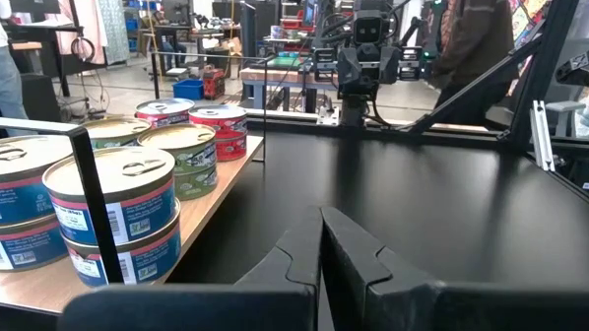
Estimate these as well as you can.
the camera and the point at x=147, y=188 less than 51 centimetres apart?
Yes

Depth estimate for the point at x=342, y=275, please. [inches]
3.0 inches

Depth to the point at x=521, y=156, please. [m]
0.653 metres

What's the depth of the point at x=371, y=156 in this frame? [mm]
622 millimetres

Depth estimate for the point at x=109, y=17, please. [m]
3.634 metres

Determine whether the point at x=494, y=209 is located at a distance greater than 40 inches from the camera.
No

